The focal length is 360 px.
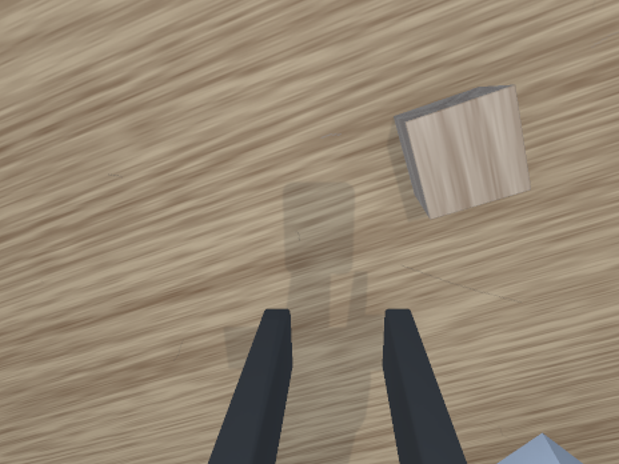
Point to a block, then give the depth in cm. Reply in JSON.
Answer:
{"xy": [464, 150], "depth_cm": 12.4}

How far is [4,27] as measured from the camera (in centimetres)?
16.5

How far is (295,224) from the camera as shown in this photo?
0.596 ft

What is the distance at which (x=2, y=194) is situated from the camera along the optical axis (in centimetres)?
19.3

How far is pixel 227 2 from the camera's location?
0.496 ft

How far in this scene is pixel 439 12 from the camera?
0.143 metres

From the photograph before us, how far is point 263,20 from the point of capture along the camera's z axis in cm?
15.2

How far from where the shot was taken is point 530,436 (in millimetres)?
214

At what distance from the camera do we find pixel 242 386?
0.220ft
